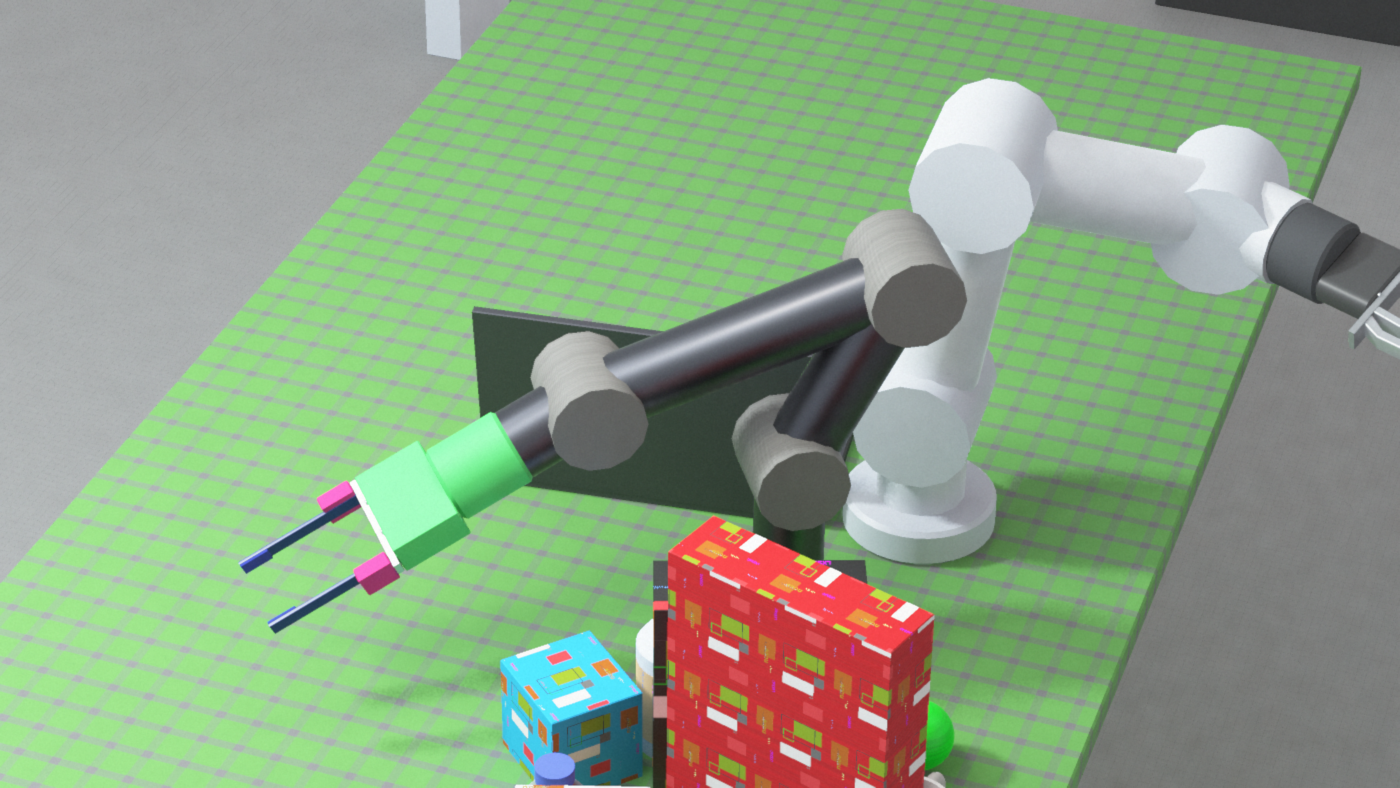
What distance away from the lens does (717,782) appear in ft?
8.144

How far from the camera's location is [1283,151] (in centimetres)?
350.8

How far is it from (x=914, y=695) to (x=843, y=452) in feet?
2.248

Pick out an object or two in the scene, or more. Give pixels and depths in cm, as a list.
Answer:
- box (573, 710): 260.2 cm

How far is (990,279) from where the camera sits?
2770 millimetres

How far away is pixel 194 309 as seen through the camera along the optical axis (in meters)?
4.778

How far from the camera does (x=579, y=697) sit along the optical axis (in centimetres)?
261.5

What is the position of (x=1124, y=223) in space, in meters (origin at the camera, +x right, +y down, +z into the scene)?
(0.353, -0.142, 2.771)

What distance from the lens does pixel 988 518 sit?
291.6 cm

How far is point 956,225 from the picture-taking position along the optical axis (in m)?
2.715

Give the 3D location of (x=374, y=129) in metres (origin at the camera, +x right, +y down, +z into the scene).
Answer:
(-0.510, -0.414, 5.211)

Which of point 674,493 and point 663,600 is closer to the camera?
point 663,600

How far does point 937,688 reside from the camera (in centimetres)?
276.7

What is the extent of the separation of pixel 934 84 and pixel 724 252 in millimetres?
419

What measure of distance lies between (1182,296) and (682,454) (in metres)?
0.617

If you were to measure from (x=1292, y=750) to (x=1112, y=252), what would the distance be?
0.925 m

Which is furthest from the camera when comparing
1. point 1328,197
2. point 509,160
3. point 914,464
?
point 1328,197

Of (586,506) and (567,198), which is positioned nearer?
(586,506)
